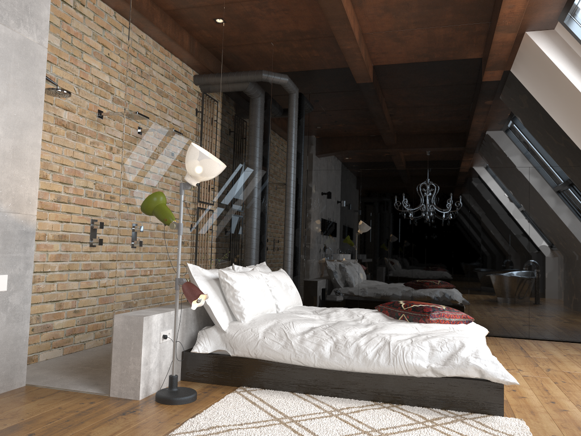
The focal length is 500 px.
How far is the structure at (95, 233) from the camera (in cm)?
449.8
